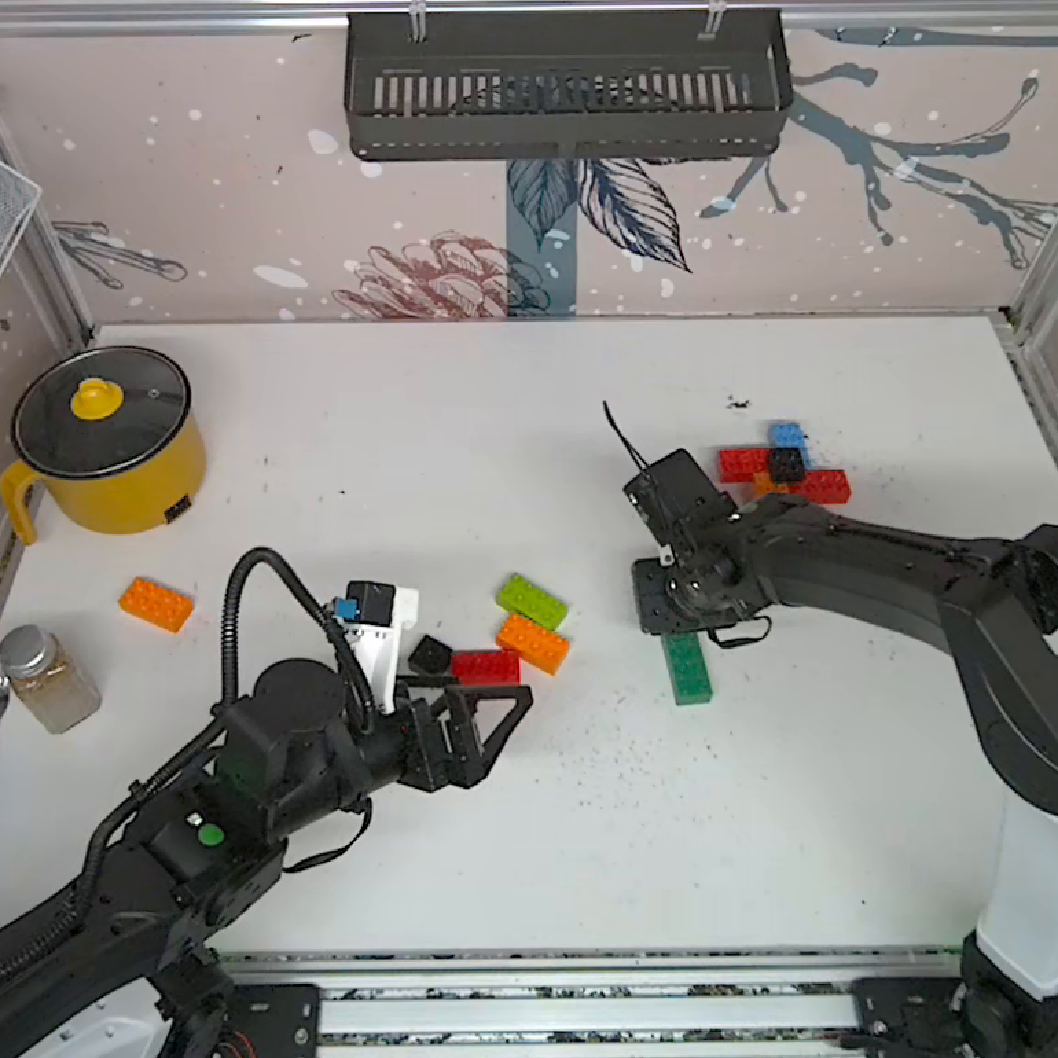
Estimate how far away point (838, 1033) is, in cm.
76.1
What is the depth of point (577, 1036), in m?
0.758
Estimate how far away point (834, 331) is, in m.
1.255
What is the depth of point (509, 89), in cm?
107.3
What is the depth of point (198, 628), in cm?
97.7
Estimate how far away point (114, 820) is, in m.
0.613
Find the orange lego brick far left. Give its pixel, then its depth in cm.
(173, 613), 96.8 cm
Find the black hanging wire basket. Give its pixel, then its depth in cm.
(437, 85), 107.8 cm
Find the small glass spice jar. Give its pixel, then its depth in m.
(48, 680), 0.853 m
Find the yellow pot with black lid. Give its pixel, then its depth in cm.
(107, 437), 98.6 cm
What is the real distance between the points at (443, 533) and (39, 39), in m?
0.644
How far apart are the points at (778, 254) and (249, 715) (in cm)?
85.6
